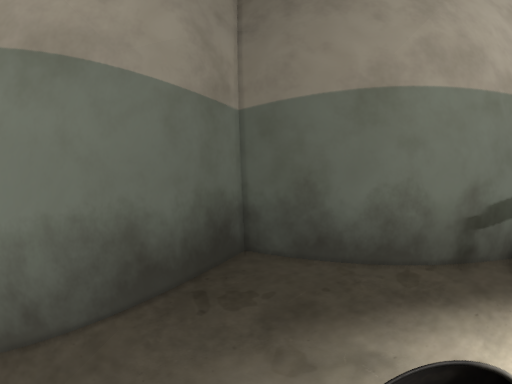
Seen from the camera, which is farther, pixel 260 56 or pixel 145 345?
pixel 260 56

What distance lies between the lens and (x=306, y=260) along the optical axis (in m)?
1.290

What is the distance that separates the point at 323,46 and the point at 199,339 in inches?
68.98

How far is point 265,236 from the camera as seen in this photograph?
1.458 meters

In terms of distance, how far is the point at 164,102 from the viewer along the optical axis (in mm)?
911

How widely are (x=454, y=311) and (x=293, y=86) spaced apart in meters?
1.561

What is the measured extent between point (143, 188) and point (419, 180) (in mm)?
1457

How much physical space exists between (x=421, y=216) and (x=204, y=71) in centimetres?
161.7

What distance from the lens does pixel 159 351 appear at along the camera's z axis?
1.598ft

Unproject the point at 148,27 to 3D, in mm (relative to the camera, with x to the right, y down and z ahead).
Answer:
(-575, -879, 736)

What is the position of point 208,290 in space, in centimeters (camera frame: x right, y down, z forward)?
(-24.3, 50.4, 94.7)

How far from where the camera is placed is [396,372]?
319mm

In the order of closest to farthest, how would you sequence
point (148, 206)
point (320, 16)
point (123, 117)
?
point (123, 117)
point (148, 206)
point (320, 16)

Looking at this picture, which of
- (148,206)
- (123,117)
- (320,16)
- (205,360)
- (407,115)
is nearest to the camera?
(205,360)

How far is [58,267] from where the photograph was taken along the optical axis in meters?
0.463

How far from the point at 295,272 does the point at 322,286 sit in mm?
224

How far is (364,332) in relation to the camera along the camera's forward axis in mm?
539

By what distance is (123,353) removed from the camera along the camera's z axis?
0.433m

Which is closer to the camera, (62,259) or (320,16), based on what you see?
(62,259)

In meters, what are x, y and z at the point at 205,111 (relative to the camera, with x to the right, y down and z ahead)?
(-0.314, -0.500, 1.181)

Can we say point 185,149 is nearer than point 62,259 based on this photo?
No

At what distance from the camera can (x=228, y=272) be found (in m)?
1.168

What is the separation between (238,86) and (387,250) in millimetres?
1584
